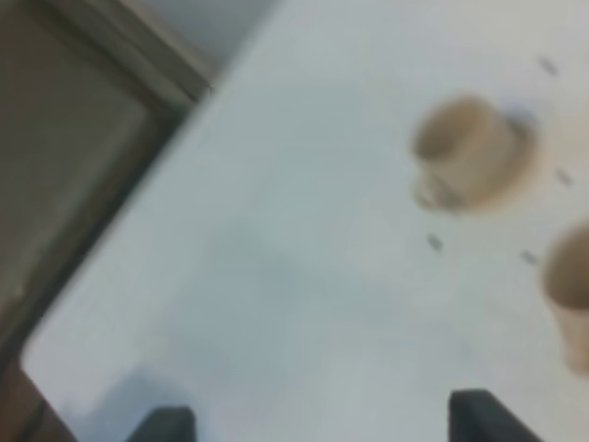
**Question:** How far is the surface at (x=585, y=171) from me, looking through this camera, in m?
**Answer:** 0.469 m.

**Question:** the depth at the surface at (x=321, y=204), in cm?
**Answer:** 63.8 cm.

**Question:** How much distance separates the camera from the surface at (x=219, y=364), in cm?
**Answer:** 60.5 cm.

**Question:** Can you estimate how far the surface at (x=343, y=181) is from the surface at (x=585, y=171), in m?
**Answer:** 0.212 m.

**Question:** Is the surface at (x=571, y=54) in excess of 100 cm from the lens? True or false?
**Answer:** False.

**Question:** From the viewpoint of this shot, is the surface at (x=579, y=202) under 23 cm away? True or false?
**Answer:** False.

